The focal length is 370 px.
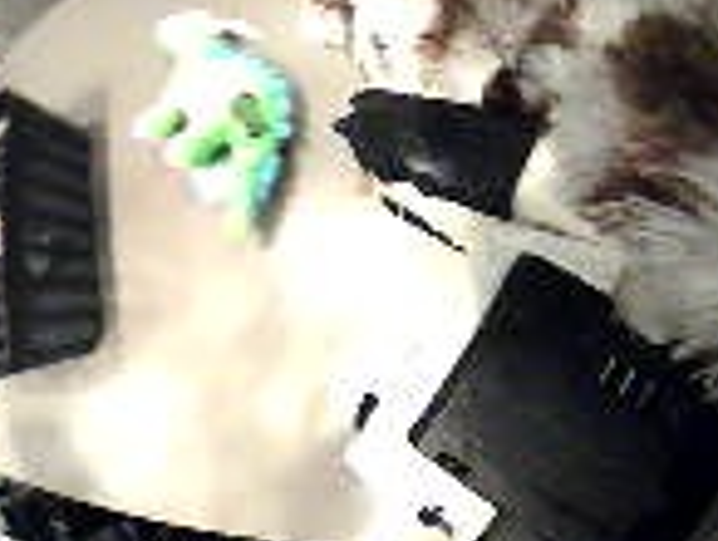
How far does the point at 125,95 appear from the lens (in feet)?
1.411

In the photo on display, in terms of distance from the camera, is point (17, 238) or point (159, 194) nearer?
point (17, 238)

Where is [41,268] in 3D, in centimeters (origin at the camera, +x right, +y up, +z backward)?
(-34.8, 1.5, -32.4)

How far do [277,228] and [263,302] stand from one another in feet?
0.240

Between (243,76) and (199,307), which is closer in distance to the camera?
(243,76)

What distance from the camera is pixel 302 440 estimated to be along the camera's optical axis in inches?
12.87

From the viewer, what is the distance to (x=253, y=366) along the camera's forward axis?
347 millimetres

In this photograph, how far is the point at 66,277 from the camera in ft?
1.175

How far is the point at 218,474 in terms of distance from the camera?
34.4 cm

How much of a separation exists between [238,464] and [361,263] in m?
0.244

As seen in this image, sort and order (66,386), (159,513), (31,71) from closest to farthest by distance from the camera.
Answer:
1. (159,513)
2. (66,386)
3. (31,71)

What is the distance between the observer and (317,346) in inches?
13.13

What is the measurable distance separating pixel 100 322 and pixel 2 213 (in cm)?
18.0

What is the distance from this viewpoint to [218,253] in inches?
14.52

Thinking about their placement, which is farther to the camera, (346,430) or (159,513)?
(159,513)

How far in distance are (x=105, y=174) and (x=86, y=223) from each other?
72 mm

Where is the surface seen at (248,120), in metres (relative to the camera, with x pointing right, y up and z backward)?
(-0.095, 0.136, -0.314)

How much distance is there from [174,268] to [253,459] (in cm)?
22.6

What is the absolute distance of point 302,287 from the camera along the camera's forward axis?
1.126ft

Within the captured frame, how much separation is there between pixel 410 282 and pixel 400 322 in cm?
3.5

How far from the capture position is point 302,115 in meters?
0.362

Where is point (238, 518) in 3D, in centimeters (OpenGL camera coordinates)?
(-12.8, -26.8, -33.3)

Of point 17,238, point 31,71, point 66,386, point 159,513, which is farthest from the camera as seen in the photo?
point 31,71
